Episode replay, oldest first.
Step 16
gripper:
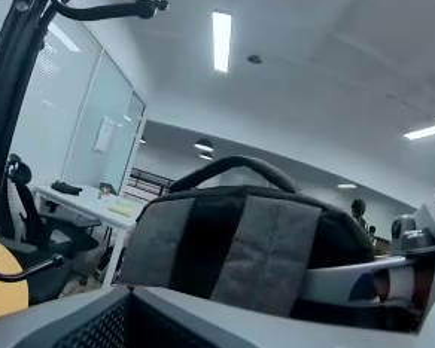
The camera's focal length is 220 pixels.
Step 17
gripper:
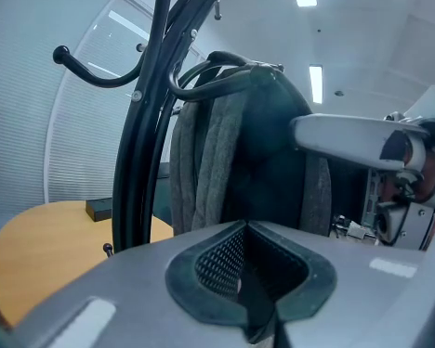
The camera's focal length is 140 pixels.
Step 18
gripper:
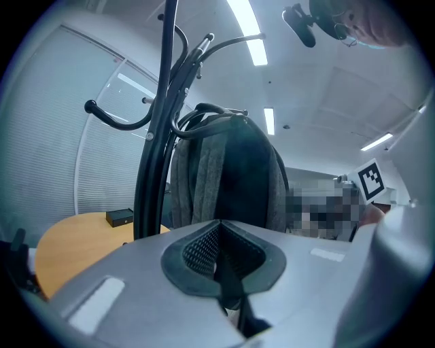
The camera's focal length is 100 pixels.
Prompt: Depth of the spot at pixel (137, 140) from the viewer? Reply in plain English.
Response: The spot at pixel (137, 140) sits 1.0 metres from the camera.

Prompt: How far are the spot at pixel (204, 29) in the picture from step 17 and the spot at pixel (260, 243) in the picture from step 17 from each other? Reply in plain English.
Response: The real-world distance between the spot at pixel (204, 29) in the picture from step 17 and the spot at pixel (260, 243) in the picture from step 17 is approximately 2.0 metres.

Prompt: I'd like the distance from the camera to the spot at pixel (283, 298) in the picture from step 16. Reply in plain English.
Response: Along the camera's viewing axis, the spot at pixel (283, 298) in the picture from step 16 is 0.2 metres out.

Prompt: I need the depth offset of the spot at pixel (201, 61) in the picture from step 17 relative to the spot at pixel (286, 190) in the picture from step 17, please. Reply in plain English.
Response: With the spot at pixel (286, 190) in the picture from step 17 set to zero depth, the spot at pixel (201, 61) in the picture from step 17 sits at 1.2 metres.

